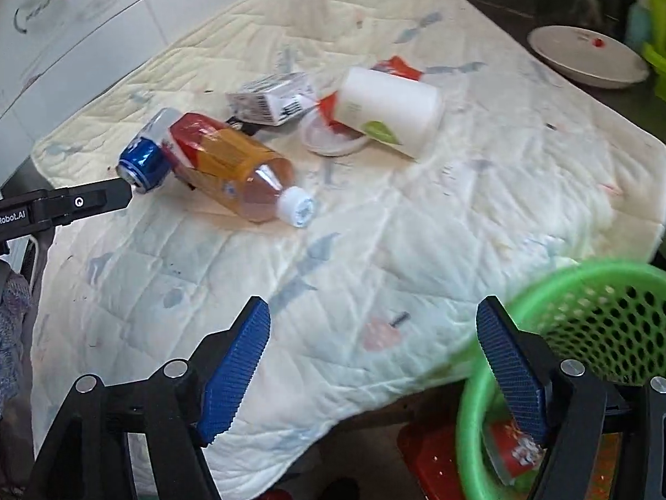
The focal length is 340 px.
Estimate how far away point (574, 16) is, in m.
0.495
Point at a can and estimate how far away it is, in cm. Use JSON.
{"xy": [143, 165], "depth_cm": 34.7}
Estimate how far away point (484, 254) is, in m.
0.240
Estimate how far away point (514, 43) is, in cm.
39.3
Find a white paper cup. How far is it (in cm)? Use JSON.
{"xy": [397, 110], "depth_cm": 26.8}
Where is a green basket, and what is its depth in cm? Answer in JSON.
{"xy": [620, 316], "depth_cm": 27.1}
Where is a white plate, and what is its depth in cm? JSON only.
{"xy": [590, 58], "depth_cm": 39.2}
